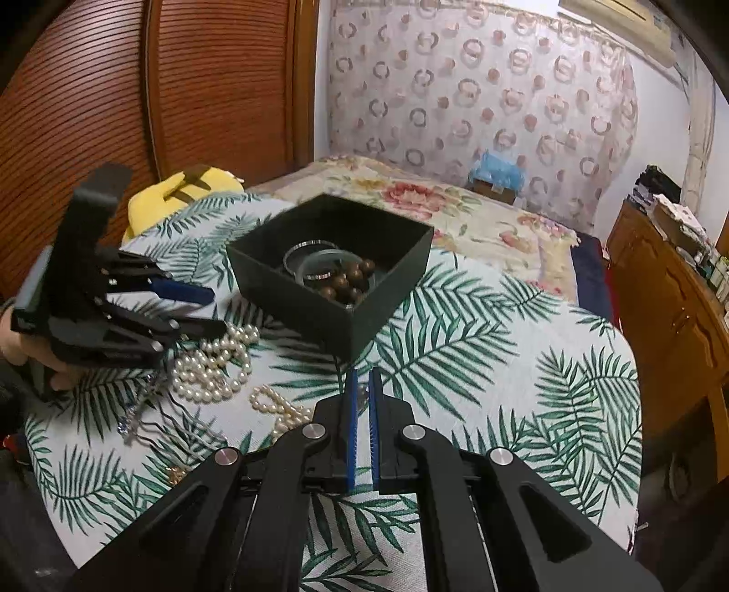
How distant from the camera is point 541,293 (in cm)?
25.9

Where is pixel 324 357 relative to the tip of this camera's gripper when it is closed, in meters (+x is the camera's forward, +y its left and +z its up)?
(0.074, 0.030, 0.000)

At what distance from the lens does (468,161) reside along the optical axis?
1.717 meters

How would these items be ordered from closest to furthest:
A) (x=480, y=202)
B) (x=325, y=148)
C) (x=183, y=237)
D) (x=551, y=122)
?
(x=183, y=237) < (x=480, y=202) < (x=551, y=122) < (x=325, y=148)

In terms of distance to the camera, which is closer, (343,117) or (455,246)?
(455,246)

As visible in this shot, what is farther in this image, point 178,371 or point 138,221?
point 138,221

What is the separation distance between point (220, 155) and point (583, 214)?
2.194 metres

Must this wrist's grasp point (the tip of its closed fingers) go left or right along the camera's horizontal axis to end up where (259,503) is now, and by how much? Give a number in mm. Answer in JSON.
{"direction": "left", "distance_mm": 25}

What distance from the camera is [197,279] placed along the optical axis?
260mm

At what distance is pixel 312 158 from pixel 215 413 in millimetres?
2432

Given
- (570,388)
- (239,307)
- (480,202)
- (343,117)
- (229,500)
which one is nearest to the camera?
(229,500)

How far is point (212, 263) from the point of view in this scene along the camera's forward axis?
279 millimetres

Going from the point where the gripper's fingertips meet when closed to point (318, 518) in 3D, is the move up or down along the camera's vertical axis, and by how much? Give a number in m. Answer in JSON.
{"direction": "down", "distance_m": 0.082}

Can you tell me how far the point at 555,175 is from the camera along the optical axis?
1.429m

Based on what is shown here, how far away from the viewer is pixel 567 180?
139.1 centimetres

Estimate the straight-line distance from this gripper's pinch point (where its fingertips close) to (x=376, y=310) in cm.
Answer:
7.1

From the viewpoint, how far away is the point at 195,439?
14.8 cm

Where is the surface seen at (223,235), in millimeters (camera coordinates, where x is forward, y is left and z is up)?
(322, 179, 92)

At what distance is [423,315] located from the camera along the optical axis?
9.25 inches

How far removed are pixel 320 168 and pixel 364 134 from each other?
1004 mm

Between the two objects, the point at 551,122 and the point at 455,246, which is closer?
the point at 455,246

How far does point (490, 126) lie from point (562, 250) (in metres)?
1.148

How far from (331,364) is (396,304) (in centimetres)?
7.2

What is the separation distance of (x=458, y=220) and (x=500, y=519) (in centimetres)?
108.2

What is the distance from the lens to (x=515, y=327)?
230 mm

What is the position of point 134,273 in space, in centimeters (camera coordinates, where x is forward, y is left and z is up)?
(17.1, 18.6, 2.8)

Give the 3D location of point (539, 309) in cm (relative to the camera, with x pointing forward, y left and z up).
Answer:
(24.3, -17.7, -0.3)
